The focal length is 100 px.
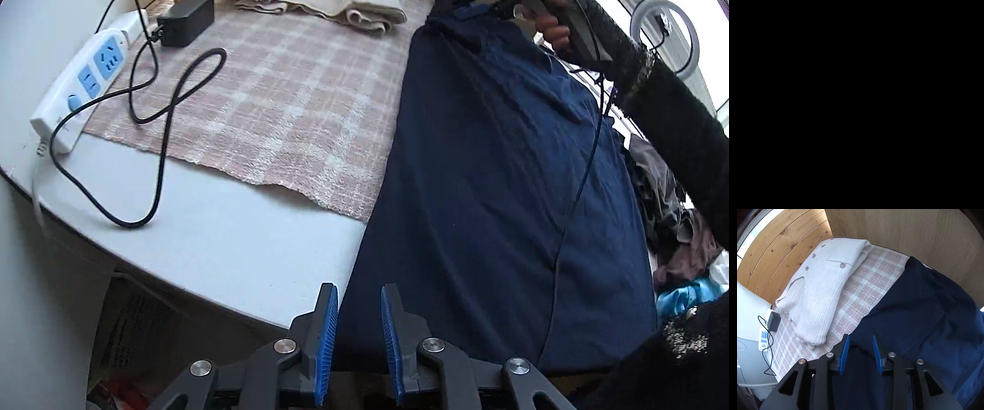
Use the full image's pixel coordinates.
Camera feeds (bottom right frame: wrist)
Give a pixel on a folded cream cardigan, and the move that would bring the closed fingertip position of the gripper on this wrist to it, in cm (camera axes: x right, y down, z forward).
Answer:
(823,289), offset (-7.5, -8.1, 4.5)

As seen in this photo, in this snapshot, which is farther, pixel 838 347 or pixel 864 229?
pixel 864 229

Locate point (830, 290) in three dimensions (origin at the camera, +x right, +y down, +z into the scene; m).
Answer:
(-0.058, -0.041, 0.171)

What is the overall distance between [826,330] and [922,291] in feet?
0.65

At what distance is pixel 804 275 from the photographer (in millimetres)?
199

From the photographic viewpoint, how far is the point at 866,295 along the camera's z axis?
0.634 ft

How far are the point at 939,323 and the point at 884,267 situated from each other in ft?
0.55

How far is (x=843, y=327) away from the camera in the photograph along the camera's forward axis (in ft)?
0.61

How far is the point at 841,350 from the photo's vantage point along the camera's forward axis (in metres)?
0.08

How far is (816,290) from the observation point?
178mm

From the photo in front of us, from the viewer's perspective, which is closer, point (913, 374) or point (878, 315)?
point (913, 374)

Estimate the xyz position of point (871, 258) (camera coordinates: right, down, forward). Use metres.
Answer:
(0.027, -0.139, 0.219)

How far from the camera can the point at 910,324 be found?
14.6cm

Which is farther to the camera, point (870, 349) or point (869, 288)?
point (869, 288)

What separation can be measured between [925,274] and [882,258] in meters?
0.11

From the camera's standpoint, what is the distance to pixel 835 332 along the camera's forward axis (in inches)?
7.45

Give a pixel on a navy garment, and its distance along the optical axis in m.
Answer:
(930, 317), 0.140 m

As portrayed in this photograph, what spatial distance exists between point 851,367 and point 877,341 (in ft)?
0.31

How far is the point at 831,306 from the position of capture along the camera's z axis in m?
0.17
